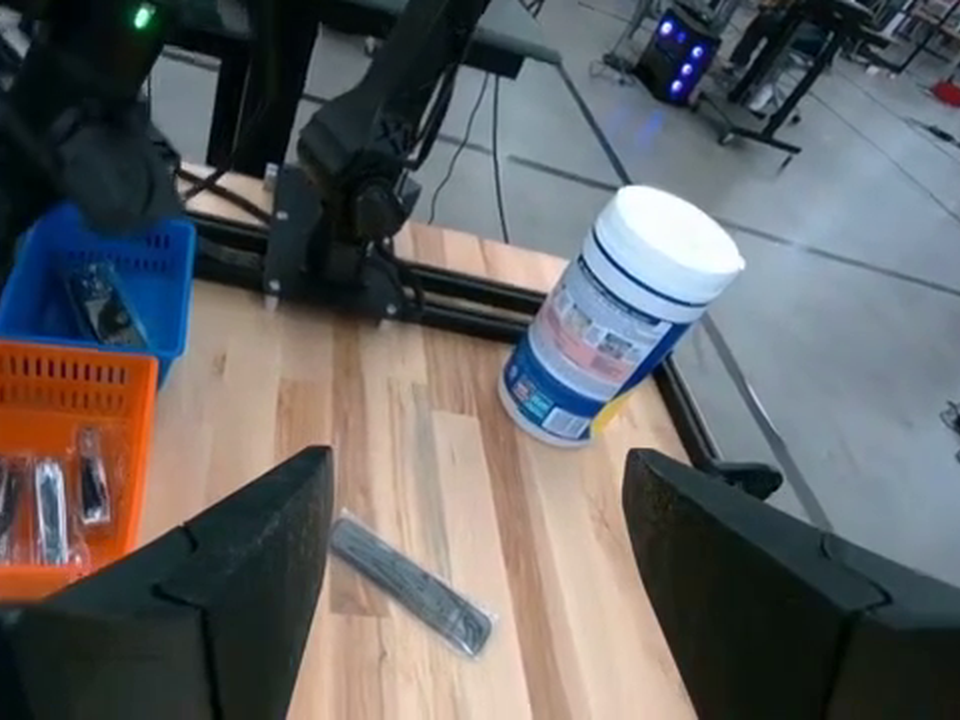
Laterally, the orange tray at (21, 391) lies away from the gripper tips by 26.6 cm to the left.
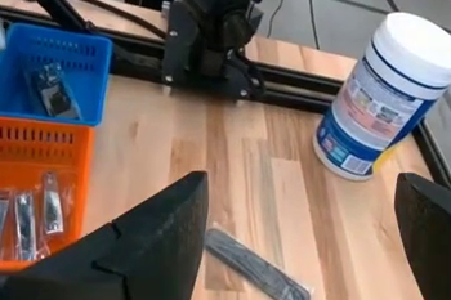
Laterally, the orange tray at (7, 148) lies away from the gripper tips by 26.7 cm to the left.
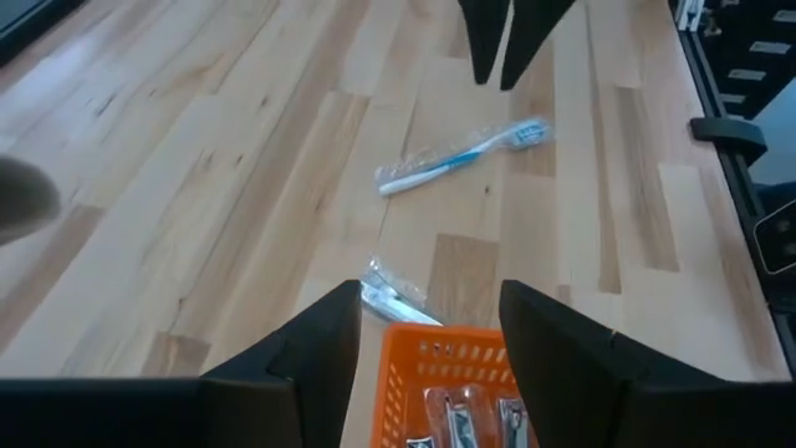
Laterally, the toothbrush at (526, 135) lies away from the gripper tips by 10.5 cm to the right.
